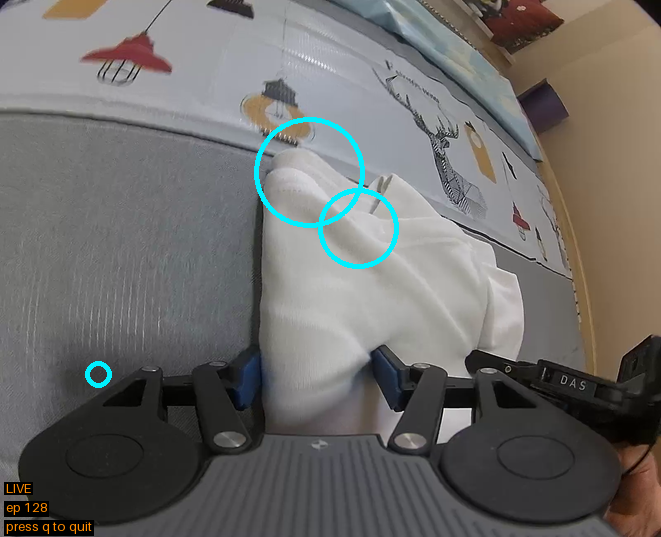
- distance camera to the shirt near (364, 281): 164 mm.
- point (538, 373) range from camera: 181 mm.
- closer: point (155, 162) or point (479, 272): Point (155, 162).
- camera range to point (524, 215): 547 mm.
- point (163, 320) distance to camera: 143 mm.
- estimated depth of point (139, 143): 156 mm.
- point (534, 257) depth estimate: 512 mm.
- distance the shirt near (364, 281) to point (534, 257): 532 mm.
